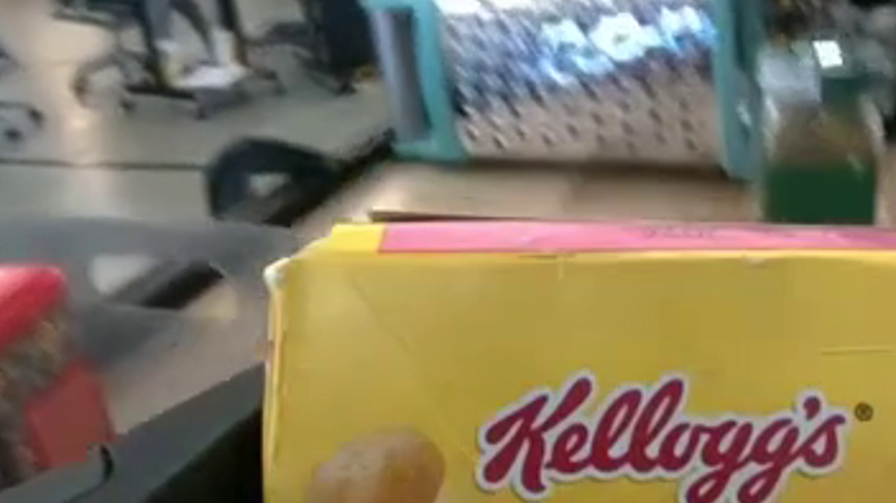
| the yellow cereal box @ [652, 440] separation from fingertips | 3.8 cm. |
